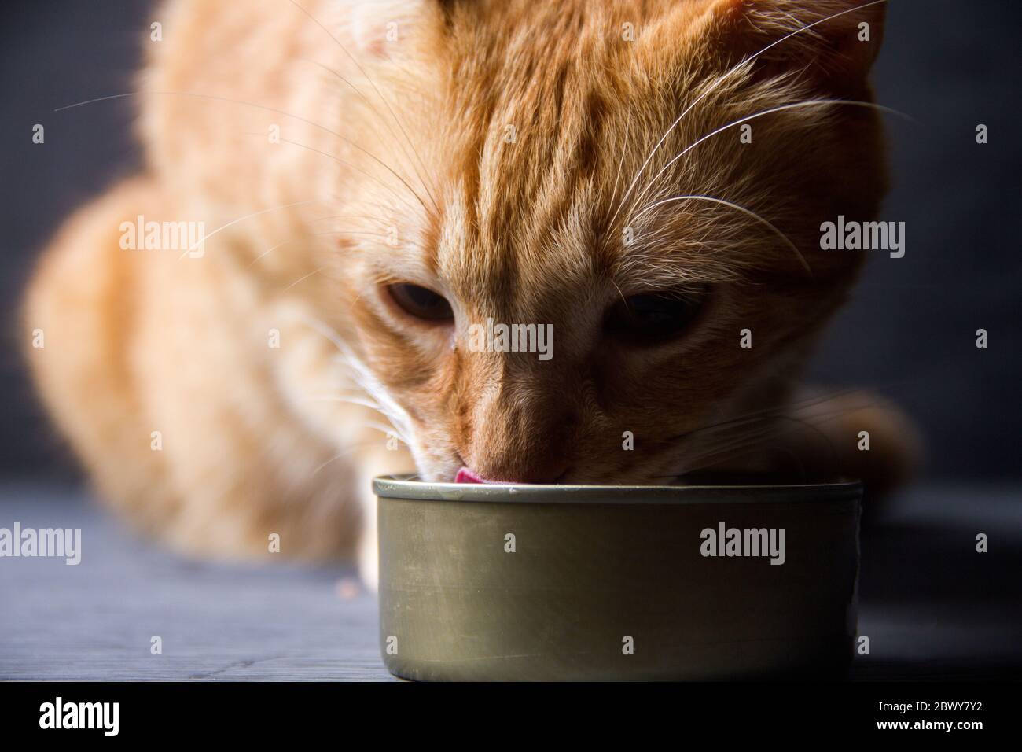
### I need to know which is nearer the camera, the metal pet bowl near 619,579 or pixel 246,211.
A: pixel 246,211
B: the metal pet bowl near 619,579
B

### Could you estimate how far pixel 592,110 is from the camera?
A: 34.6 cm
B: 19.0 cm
A

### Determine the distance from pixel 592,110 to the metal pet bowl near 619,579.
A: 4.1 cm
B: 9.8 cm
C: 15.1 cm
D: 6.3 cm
B

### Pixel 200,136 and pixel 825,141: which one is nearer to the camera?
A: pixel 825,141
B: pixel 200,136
A

